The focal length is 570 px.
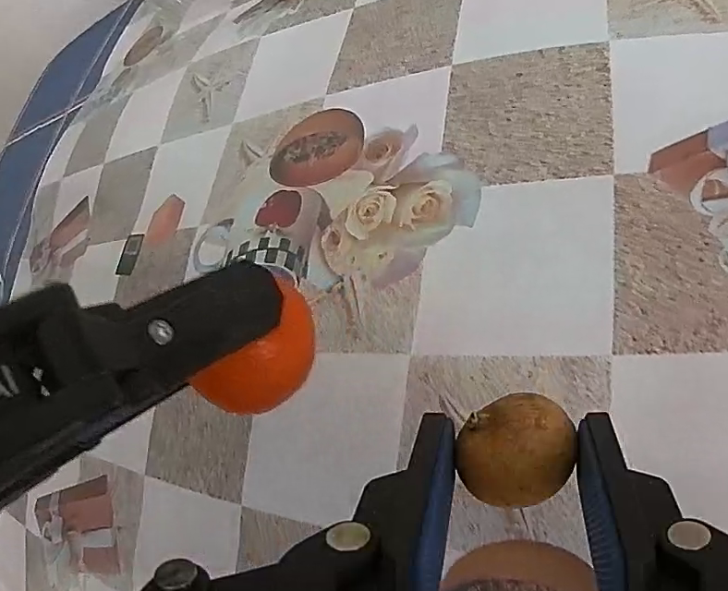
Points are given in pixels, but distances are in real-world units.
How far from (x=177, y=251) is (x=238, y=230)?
44 mm

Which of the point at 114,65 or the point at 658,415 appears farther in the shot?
the point at 114,65

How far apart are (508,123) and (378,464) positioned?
0.130m

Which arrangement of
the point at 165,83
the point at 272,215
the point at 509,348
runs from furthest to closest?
the point at 165,83
the point at 272,215
the point at 509,348

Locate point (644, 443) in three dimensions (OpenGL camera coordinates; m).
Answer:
(0.075, -0.042, -0.137)

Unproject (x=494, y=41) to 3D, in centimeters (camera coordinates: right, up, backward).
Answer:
(5.0, 10.7, -21.5)

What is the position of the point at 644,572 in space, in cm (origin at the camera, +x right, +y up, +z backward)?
(3.7, -4.0, -6.6)

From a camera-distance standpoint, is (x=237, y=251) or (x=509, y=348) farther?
(x=237, y=251)

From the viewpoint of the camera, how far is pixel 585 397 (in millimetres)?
151

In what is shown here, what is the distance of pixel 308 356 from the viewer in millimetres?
150

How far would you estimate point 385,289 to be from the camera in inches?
7.95

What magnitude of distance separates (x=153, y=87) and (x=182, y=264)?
170 mm

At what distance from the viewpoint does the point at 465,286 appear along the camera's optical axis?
185 mm

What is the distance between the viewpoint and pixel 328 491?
0.610 feet

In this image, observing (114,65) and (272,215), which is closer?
(272,215)

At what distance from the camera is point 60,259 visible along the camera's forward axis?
14.32 inches

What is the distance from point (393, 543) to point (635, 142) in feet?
0.494

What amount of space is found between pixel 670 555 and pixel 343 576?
0.047 metres

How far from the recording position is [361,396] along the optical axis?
0.192 meters

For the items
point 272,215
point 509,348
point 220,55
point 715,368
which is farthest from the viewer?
point 220,55

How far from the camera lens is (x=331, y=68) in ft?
0.873

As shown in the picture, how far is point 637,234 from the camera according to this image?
6.19 inches

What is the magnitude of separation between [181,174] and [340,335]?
0.161 m
